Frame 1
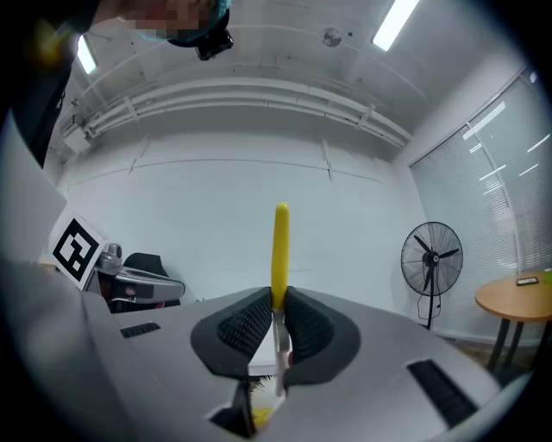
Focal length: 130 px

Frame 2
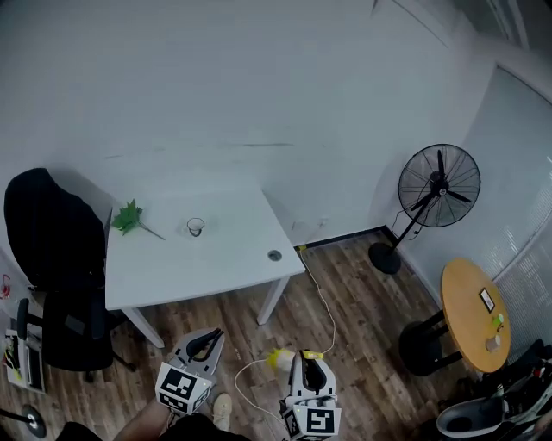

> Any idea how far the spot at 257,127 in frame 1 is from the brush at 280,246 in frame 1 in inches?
It's about 78.6 in.
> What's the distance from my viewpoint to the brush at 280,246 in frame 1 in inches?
That's 3.9 in.
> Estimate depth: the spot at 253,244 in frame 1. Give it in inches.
It's 43.8 in away.
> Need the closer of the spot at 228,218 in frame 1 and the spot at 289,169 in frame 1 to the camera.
The spot at 228,218 in frame 1 is closer to the camera.
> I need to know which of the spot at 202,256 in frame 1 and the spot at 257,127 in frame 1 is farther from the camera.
The spot at 257,127 in frame 1 is deeper.
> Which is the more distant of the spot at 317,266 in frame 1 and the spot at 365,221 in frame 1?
The spot at 365,221 in frame 1 is the farther one.
